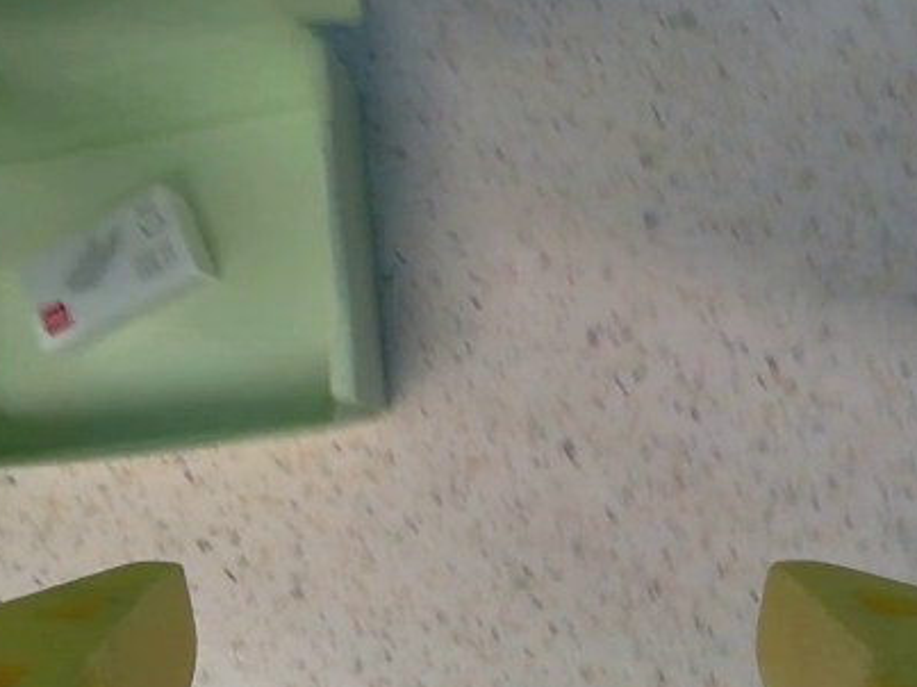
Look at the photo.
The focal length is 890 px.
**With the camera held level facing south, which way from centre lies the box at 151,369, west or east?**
east

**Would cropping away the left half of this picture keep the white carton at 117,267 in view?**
no

